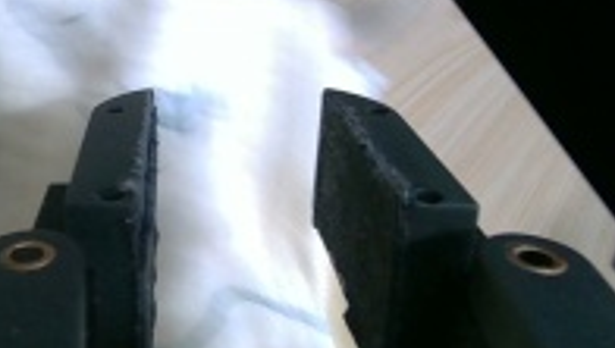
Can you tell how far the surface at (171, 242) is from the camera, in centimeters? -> 10.0 cm
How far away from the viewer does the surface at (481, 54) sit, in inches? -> 15.7 in
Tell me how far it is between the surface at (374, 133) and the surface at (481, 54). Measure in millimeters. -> 323 mm
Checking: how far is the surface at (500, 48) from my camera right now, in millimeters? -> 475 mm
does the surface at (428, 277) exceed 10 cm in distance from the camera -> no
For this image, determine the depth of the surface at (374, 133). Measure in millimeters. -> 94 mm
